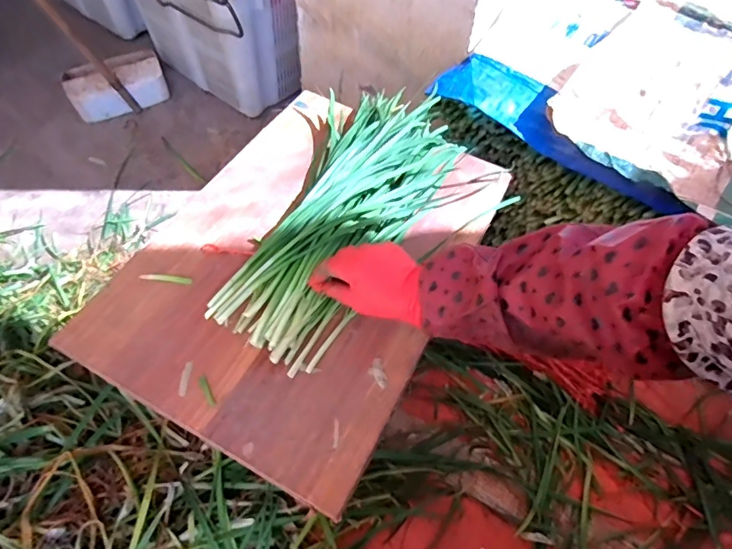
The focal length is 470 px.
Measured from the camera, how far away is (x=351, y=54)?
92.1 cm

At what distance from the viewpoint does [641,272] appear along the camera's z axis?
1.064 feet

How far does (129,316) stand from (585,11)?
33.73 inches

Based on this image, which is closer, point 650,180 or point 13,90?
point 650,180

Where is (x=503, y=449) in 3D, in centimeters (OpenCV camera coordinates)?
(22.1, 28.1, 75.1)

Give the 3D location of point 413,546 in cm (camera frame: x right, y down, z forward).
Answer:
(7.0, 39.7, 68.3)

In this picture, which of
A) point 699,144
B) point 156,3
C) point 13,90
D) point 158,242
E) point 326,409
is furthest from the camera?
point 13,90

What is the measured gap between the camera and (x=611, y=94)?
2.282 ft

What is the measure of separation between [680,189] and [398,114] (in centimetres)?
41.4

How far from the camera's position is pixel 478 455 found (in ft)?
2.453

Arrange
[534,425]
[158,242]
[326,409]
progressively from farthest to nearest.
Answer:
[534,425], [158,242], [326,409]

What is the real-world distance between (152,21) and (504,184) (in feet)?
3.043

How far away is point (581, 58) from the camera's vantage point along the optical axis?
0.756 metres

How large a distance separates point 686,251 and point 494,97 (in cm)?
47.7

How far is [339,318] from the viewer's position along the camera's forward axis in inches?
21.91

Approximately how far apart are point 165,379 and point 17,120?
0.929 metres

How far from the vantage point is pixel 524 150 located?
2.430 ft

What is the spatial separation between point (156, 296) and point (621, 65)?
0.749m

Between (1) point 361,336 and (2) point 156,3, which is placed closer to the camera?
(1) point 361,336

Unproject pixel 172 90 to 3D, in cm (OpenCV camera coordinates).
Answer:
(-48.7, -46.3, 117.8)

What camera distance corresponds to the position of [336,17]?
0.879 m

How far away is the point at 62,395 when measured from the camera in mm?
652
